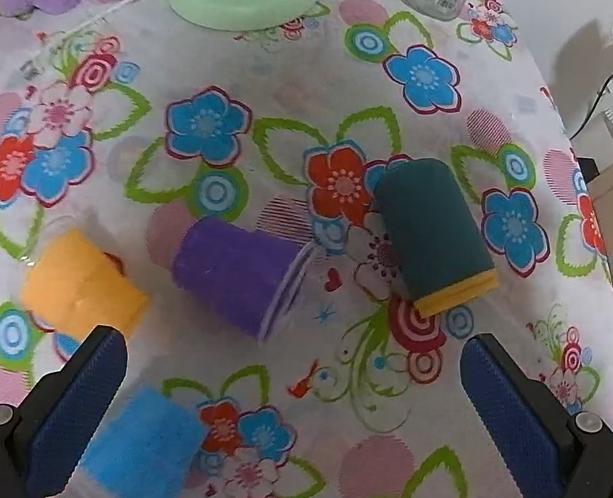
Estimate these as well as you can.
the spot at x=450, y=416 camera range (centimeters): 28.1
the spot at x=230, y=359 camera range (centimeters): 27.5
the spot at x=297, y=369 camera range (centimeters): 27.9
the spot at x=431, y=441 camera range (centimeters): 27.4
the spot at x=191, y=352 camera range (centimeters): 27.3
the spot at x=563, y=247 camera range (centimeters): 33.7
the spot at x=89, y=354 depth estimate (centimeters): 9.2
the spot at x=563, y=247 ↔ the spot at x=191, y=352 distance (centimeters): 34.3
